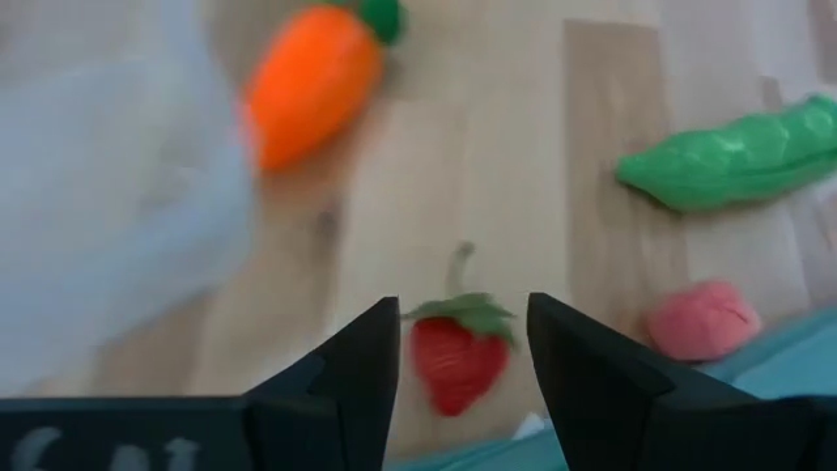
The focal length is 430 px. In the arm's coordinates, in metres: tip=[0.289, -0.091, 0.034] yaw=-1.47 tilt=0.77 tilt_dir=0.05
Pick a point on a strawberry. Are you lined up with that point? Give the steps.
Strawberry: pixel (461, 332)
Spot straight below the gripper: (452, 330)
Offset right in the image ≈ 0.002 m
Offset up in the image ≈ -0.001 m
Image right, in the arm's axes = (cos(yaw), sin(yaw)) = (cos(-1.47), sin(-1.47)) = (0.101, -0.995)
Image up, in the arm's axes = (-sin(yaw), cos(yaw)) = (0.995, 0.101)
Move = offset right × image right + offset up × image up = 0.002 × (0.101, -0.995) + (-0.001) × (0.995, 0.101) = (-0.001, -0.002) m
Goal = tip + move = (0.289, -0.091) + (-0.001, -0.002) = (0.288, -0.093) m
Length of the move = √((-0.001)² + (-0.002)²) = 0.002 m
Lined up (within 0.02 m)? 0.002 < 0.02, so yes
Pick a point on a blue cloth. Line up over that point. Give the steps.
Blue cloth: pixel (780, 366)
Spot straight below the gripper: (452, 330)
Offset right in the image ≈ 0.102 m
Offset up in the image ≈ -0.010 m
Image right, in the arm's axes = (cos(yaw), sin(yaw)) = (cos(-1.47), sin(-1.47)) = (0.101, -0.995)
Image up, in the arm's axes = (-sin(yaw), cos(yaw)) = (0.995, 0.101)
Move = offset right × image right + offset up × image up = 0.102 × (0.101, -0.995) + (-0.010) × (0.995, 0.101) = (0.000, -0.102) m
Goal = tip + move = (0.289, -0.091) + (0.000, -0.102) = (0.289, -0.193) m
Length of the move = √(0.000² + (-0.102)²) = 0.102 m
Already lined up (within 0.02 m)? 0.102 ≥ 0.02, so no
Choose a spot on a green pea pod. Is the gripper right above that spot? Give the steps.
Green pea pod: pixel (746, 161)
Spot straight below the gripper: (452, 330)
Offset right in the image ≈ 0.105 m
Offset up in the image ≈ 0.059 m
Image right, in the arm's axes = (cos(yaw), sin(yaw)) = (cos(-1.47), sin(-1.47)) = (0.101, -0.995)
Image up, in the arm's axes = (-sin(yaw), cos(yaw)) = (0.995, 0.101)
Move = offset right × image right + offset up × image up = 0.105 × (0.101, -0.995) + 0.059 × (0.995, 0.101) = (0.069, -0.099) m
Goal = tip + move = (0.289, -0.091) + (0.069, -0.099) = (0.358, -0.190) m
Length of the move = √(0.069² + (-0.099)²) = 0.121 m
Lined up (within 0.02 m)? 0.121 ≥ 0.02, so no
